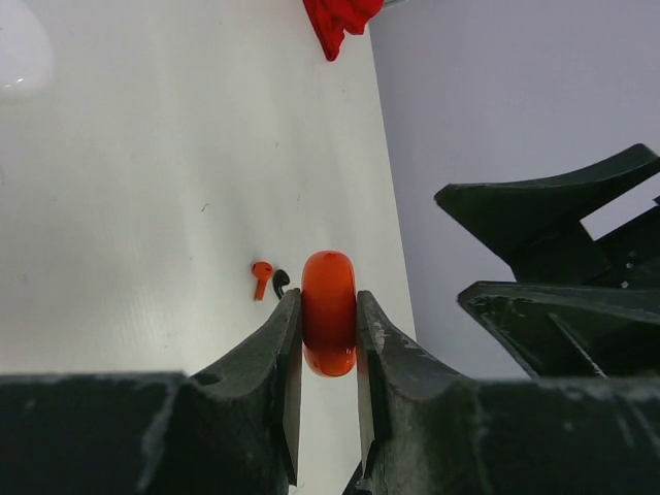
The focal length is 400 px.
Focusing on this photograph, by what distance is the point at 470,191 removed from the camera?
228 millimetres

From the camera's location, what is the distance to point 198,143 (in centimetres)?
28.0

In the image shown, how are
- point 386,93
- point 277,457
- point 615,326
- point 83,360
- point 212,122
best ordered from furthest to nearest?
point 386,93 > point 212,122 > point 83,360 > point 615,326 > point 277,457

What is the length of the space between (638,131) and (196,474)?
0.790m

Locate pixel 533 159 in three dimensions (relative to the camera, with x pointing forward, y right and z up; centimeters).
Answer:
(69.3, 34.2, 15.1)

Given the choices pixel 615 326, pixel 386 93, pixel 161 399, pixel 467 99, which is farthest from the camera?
pixel 386 93

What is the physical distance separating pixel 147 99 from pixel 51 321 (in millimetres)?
140

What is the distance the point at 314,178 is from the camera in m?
0.439

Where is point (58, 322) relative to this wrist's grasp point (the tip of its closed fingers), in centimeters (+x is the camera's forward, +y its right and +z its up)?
(3.2, -12.4, -1.5)

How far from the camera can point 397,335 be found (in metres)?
0.100

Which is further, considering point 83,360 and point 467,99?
point 467,99

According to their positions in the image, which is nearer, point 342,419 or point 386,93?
point 342,419

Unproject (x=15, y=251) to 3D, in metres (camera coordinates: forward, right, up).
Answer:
(0.169, -0.136, -0.002)

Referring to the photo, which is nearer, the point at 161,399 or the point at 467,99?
the point at 161,399

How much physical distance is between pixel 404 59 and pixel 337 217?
17.02 inches

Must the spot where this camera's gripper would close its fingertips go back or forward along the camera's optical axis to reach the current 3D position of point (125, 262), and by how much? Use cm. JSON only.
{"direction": "forward", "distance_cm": 6.7}

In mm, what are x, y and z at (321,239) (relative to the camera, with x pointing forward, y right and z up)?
(438, -16, 7)

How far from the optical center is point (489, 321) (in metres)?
0.169

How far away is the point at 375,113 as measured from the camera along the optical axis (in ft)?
2.247

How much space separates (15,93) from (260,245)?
0.193 m

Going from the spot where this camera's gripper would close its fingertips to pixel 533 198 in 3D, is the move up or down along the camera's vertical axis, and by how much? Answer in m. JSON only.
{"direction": "up", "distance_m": 0.047}

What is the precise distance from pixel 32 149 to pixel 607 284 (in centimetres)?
29.0

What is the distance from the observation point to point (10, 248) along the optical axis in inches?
6.59

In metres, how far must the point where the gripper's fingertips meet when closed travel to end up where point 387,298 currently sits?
0.486

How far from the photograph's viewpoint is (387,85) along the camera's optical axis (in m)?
0.772

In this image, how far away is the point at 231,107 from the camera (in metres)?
0.319

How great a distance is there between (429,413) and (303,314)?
101 mm
